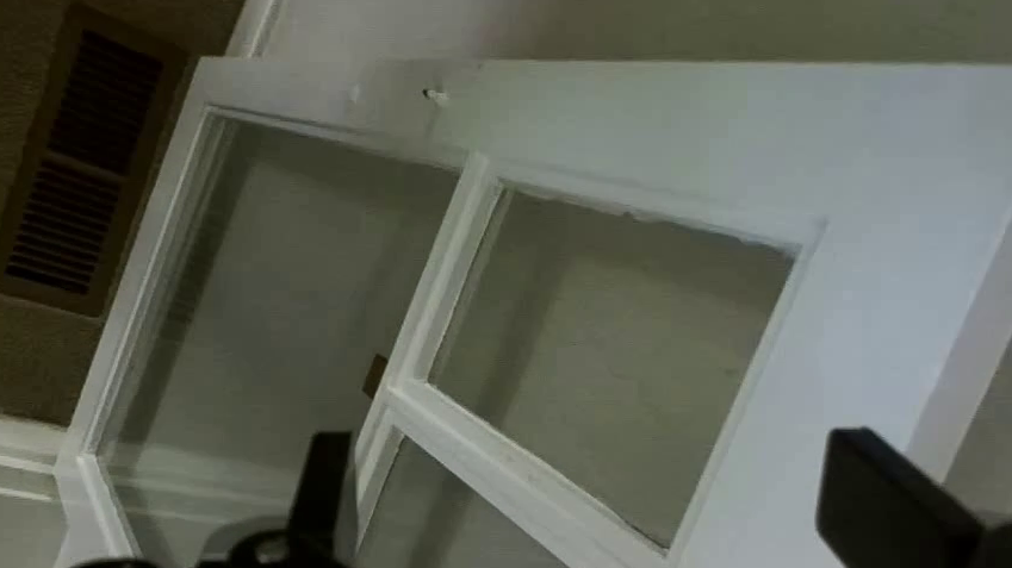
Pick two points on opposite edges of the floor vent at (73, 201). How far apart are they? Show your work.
True size ≈ 34.1 cm
Endpoints: (40, 304), (131, 27)
Apparent size = √((131 - 40)² + (304 - 27)²) = 292 px
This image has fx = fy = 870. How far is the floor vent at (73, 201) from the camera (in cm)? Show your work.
Depth = focal length × true size / apparent size = 870 × 34.1 / 292 = 101.6 cm
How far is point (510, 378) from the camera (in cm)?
42.2
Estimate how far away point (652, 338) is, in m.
0.356
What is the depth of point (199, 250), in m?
0.967
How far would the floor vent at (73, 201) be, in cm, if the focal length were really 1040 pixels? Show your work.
Depth = focal length × true size / apparent size = 1040 × 34.1 / 292 = 121.5 cm
